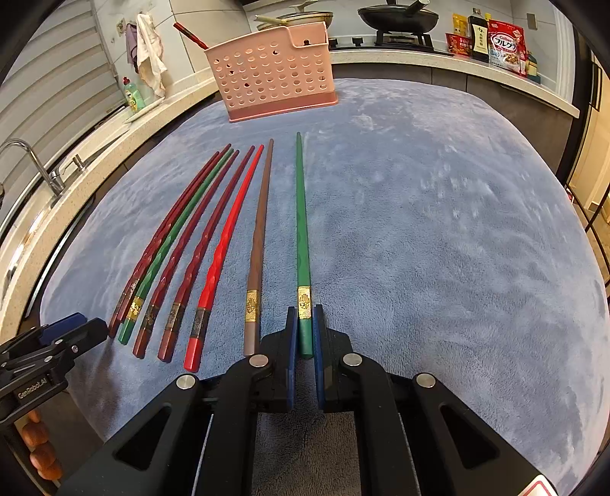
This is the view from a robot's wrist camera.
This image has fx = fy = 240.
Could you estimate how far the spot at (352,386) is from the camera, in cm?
6.5 centimetres
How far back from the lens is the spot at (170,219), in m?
0.196 metres
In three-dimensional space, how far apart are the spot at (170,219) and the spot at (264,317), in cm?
14.2 centimetres
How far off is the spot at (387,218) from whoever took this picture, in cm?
15.6 centimetres
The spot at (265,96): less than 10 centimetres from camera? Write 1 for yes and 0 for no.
0
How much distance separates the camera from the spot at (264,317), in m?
0.129 metres
